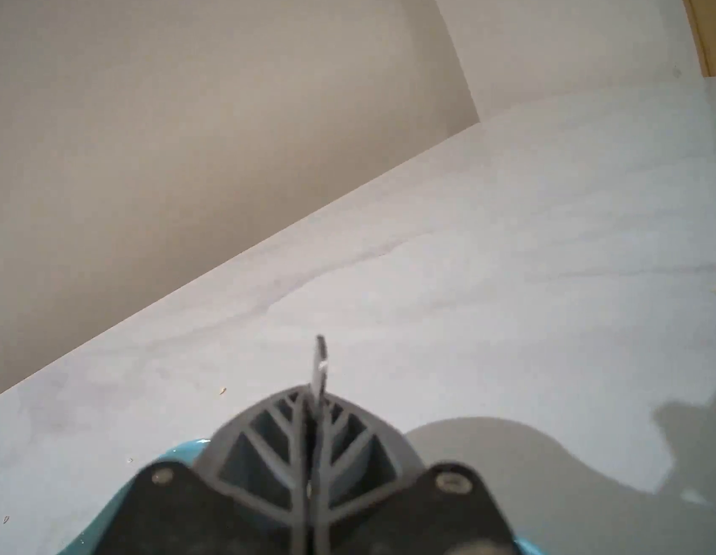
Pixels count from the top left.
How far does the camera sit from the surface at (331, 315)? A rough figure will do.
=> approx. 39 cm
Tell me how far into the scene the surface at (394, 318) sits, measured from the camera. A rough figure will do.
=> approx. 34 cm
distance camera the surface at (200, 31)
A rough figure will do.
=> approx. 78 cm
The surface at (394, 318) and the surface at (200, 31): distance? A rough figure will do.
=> approx. 79 cm
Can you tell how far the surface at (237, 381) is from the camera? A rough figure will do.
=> approx. 35 cm
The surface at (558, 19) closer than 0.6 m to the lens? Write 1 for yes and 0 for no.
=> 0
